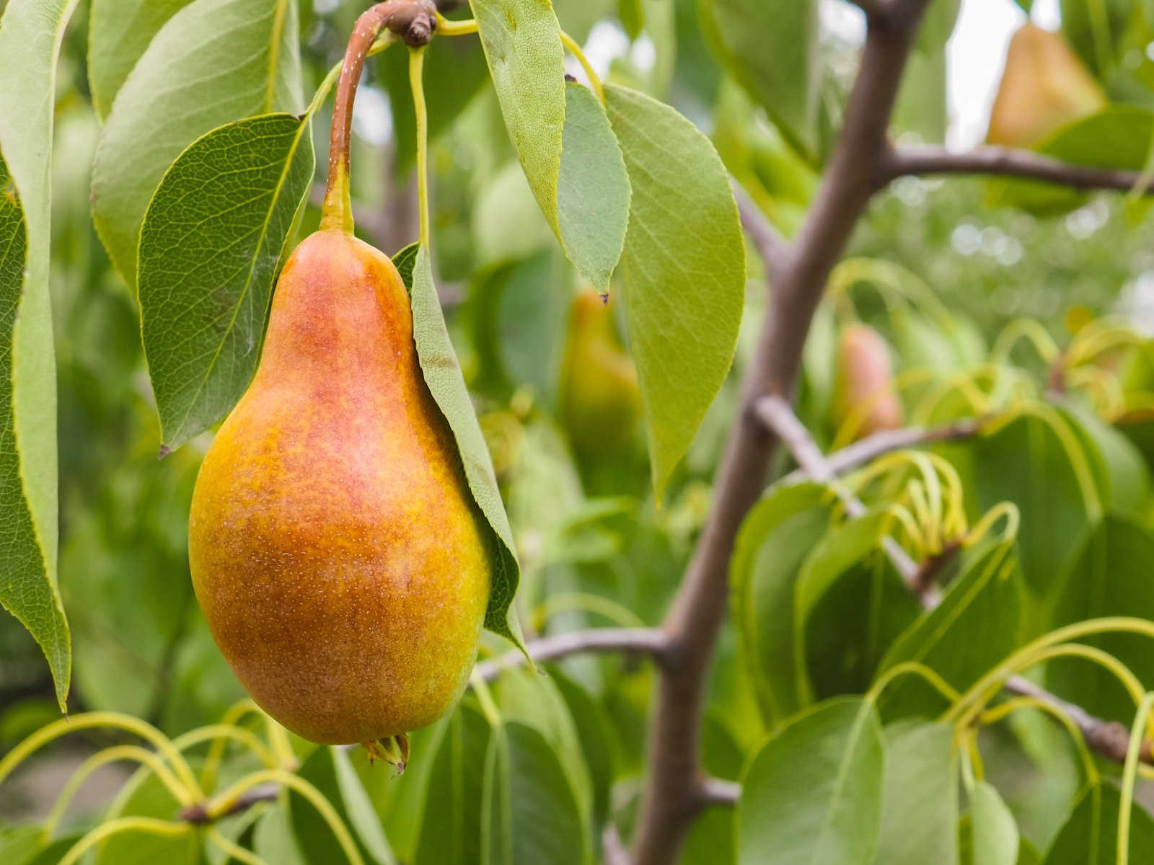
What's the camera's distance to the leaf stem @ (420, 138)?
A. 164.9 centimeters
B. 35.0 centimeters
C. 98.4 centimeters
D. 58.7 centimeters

B

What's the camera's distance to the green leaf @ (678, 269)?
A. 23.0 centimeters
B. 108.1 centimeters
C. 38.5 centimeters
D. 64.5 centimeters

C

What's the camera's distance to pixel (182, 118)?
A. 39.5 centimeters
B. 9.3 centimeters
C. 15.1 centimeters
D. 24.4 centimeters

A

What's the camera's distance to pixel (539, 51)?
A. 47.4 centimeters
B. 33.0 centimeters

B

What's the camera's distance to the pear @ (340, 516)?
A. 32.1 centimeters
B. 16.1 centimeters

A

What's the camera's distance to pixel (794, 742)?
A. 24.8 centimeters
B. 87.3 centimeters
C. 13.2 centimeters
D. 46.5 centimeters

D

